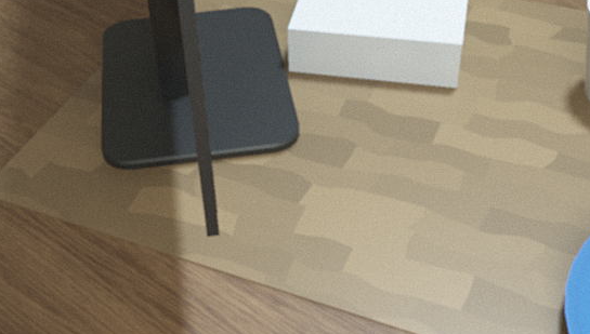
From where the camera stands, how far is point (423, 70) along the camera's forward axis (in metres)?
0.803

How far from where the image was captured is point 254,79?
80.9cm

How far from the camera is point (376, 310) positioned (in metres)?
0.625

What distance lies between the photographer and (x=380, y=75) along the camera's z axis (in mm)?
815

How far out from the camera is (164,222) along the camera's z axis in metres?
0.692

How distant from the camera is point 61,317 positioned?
62.7cm

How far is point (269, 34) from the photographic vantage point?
0.863 meters

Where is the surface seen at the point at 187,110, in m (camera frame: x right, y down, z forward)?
(-0.094, -0.049, 0.778)

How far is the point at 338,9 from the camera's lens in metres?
0.821

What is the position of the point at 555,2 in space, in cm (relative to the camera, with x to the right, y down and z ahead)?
(26.3, -16.7, 91.2)

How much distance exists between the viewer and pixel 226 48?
84.7 centimetres
